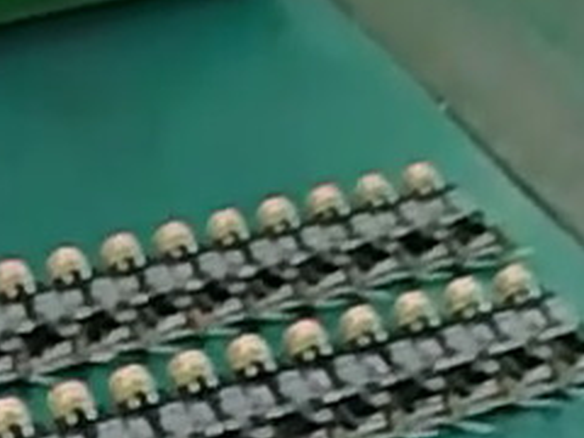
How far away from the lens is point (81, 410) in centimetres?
40.8

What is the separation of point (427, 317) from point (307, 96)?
0.566 feet

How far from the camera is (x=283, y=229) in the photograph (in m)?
0.489

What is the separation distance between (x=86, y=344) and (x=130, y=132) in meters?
0.132

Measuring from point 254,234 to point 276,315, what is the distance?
0.041 m

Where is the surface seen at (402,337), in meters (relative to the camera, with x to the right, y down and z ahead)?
(0.028, 0.030, 0.440)

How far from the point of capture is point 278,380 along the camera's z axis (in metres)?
0.422

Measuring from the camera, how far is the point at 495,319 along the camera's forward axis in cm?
44.8

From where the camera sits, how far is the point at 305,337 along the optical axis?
1.439 ft

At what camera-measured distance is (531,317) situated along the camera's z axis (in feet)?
1.481

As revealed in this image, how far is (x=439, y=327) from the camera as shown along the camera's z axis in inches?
17.49

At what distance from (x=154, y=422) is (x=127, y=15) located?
265 mm

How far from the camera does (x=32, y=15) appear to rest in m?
0.617

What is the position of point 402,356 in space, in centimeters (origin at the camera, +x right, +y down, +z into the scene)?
(2.8, 3.5, 43.4)

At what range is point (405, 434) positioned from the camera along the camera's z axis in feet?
1.355

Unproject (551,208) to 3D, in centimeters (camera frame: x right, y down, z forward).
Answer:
(7.6, -0.3, 50.5)

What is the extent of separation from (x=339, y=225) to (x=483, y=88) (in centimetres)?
17.3
